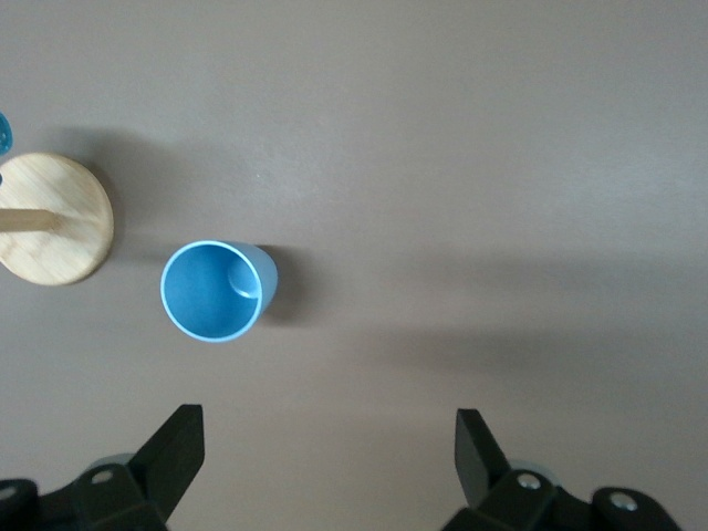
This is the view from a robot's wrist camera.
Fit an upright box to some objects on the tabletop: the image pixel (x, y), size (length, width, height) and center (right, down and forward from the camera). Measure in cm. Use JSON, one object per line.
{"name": "blue plastic cup", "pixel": [214, 291], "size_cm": [8.1, 7.6, 10.1], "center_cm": [-10.4, 1.6, 37.8]}

